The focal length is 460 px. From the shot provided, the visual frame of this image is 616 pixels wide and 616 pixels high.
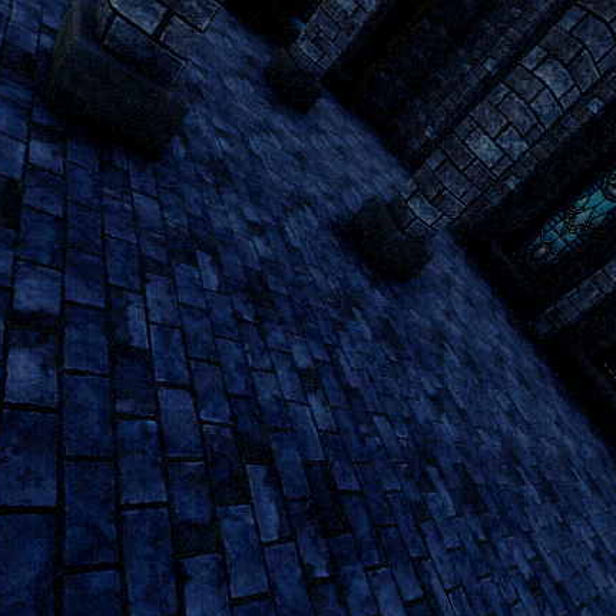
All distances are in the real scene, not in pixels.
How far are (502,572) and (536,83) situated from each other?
402 cm

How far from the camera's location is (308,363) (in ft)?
9.87

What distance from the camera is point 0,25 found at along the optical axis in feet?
11.1

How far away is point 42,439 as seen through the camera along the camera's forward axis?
1673 mm

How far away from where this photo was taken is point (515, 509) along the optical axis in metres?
3.47

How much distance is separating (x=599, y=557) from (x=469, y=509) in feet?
6.40

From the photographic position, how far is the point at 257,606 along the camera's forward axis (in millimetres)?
1716

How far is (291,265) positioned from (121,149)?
144 cm

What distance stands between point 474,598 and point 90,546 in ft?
6.89

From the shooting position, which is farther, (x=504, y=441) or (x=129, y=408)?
(x=504, y=441)

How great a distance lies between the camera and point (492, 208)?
9459 mm

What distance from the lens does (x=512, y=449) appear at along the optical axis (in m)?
4.22

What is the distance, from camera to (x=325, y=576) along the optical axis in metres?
1.99

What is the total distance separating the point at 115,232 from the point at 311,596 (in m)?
2.09

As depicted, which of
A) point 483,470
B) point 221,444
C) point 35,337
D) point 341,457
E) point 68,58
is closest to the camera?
point 35,337

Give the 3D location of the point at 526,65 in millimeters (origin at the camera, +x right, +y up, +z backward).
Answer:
(2052, 2259, -4161)

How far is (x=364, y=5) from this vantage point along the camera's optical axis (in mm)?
6862

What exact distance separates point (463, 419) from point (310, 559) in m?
2.41

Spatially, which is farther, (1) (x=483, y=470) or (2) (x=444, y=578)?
(1) (x=483, y=470)

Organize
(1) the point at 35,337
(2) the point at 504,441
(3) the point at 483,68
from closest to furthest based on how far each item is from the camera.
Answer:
1. (1) the point at 35,337
2. (2) the point at 504,441
3. (3) the point at 483,68

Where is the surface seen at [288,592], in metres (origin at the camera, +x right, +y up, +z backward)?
(-0.07, -1.15, -1.83)

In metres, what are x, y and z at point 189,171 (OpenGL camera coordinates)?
(-0.91, 1.07, -3.75)

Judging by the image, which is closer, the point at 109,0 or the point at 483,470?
the point at 109,0
